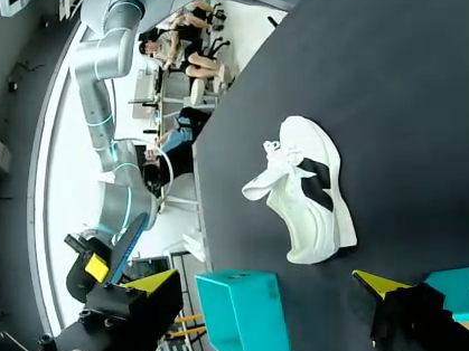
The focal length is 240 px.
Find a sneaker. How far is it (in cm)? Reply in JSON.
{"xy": [299, 179], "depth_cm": 39.3}
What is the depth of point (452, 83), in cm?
22.9
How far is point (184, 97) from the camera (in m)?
3.202
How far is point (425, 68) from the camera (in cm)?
26.1
